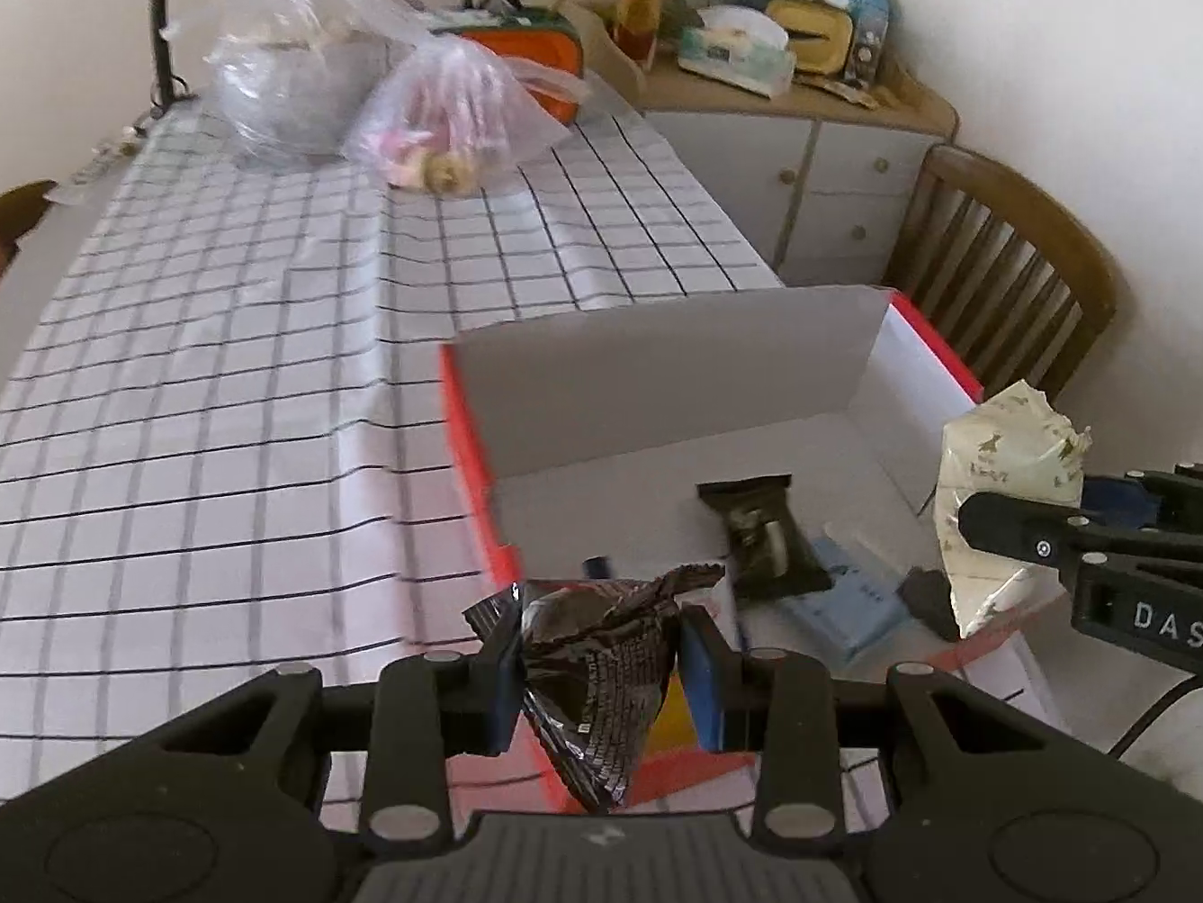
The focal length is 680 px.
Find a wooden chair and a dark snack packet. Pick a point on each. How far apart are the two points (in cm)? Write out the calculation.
Wooden chair: at (1015, 259), depth ≈ 87.5 cm
Dark snack packet: at (759, 535), depth ≈ 34.6 cm
Difference across the image ≈ 66.2 cm
Depth difference = 87.5 - 34.6 = 52.9 cm
Distance = √(difference across the image² + depth difference²) = √(66.2² + 52.9²) = 84.7 cm
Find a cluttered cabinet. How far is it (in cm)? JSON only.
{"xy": [818, 132], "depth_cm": 88.6}
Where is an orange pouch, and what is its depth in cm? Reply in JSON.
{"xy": [535, 51], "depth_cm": 60.5}
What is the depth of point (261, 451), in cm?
38.6
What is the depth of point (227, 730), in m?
0.075
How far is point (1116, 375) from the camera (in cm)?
76.7
